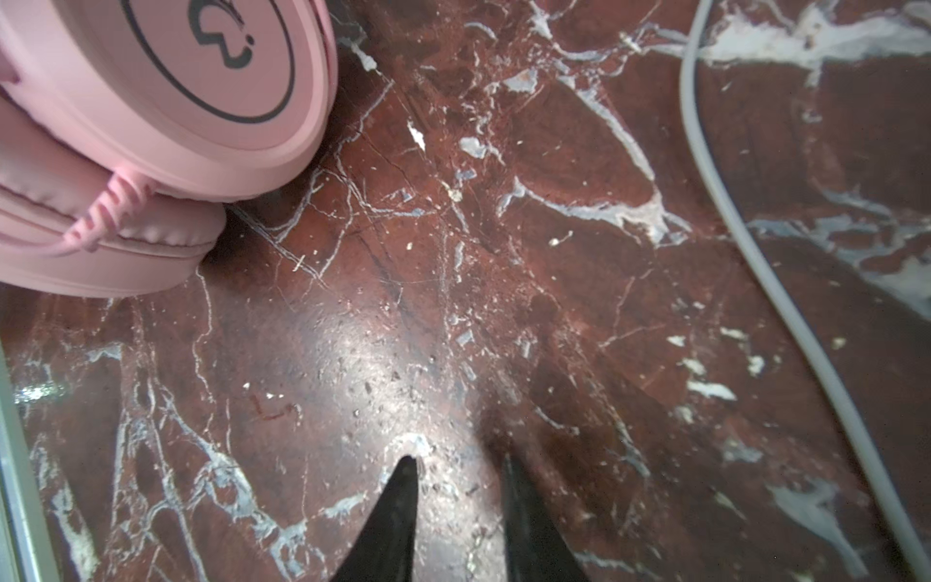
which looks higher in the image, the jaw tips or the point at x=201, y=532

the jaw tips

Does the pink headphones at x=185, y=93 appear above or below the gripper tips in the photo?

above

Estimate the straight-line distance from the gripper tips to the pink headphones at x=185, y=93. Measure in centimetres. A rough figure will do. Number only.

13

